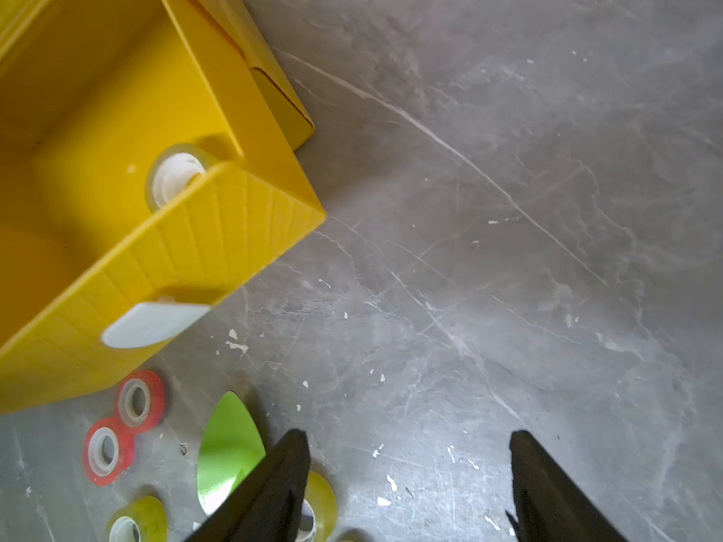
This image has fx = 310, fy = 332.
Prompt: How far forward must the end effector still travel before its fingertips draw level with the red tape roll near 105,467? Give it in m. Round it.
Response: Approximately 0.11 meters.

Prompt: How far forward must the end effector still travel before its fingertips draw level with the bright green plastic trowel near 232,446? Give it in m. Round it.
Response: Approximately 0.10 meters.

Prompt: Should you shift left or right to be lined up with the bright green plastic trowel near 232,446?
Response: Easy: left.

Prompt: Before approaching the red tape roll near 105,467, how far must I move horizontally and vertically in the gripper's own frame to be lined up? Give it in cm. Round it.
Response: Go 27 centimeters to the left and 19 centimeters down.

